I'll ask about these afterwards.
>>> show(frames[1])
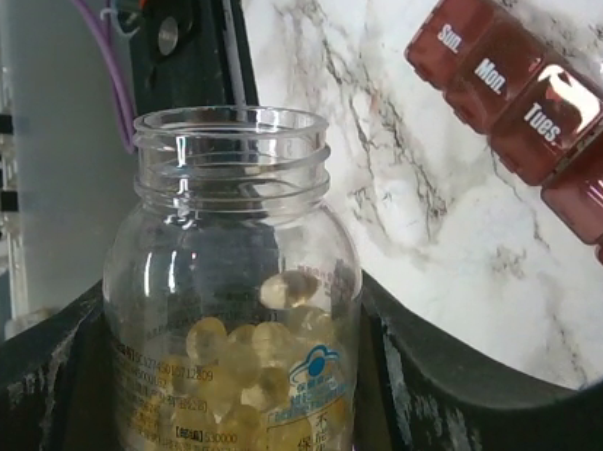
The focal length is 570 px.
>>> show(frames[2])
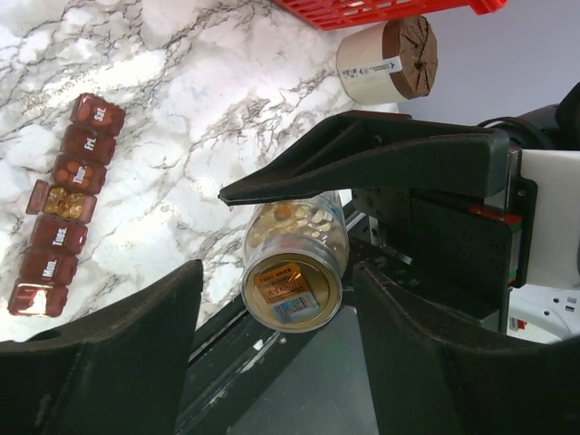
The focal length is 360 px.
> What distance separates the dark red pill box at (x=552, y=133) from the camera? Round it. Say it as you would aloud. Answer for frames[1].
twenty-one centimetres
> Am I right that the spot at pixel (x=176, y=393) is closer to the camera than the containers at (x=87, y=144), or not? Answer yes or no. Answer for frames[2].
yes
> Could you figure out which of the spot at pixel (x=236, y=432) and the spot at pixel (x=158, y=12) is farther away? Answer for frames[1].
the spot at pixel (x=158, y=12)
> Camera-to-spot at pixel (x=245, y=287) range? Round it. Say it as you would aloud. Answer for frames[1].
ten centimetres
